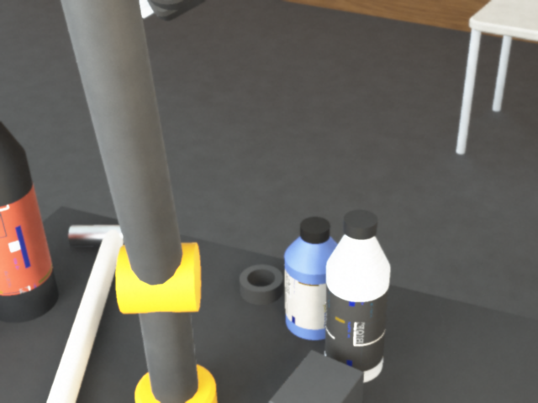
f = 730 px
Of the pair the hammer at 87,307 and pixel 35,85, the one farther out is pixel 35,85.
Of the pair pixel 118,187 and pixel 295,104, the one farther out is pixel 295,104.
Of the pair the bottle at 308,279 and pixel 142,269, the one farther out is the bottle at 308,279.
